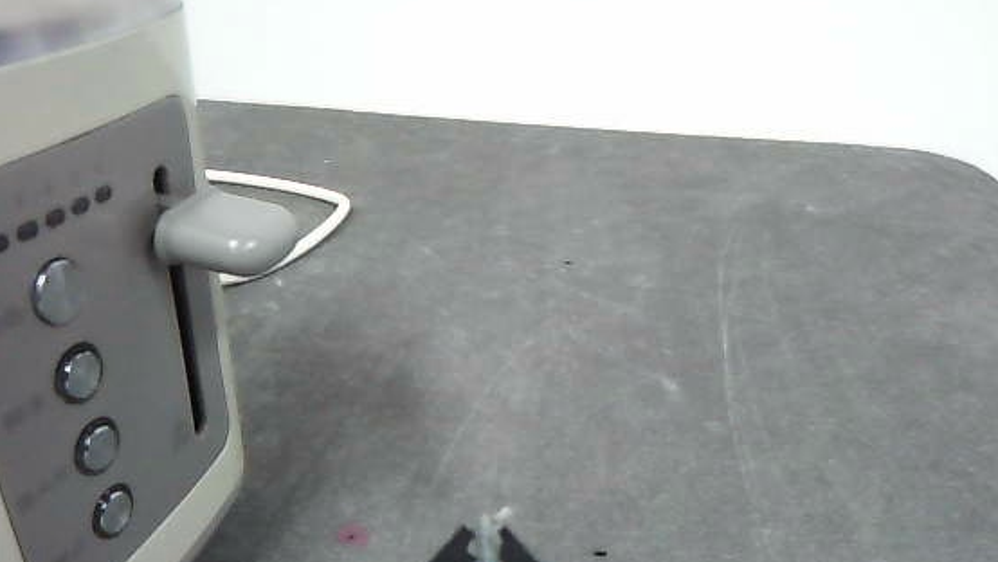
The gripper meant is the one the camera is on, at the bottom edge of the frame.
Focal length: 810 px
How much up-down offset separates the button at [56, 296] from the TCP's approach line in the tool frame? -> Moving 2.8 cm up aligns it.
What is the distance that the fingertips are from the toaster at [76, 449]? -> Close to 11.0 cm.
Does the end effector need a leftward or rightward shift to align with the button at [56, 296]? -> Looks like left.
Tell me how much farther the gripper must advance to line up with the button at [56, 296]. -> That'd be 5.1 cm.
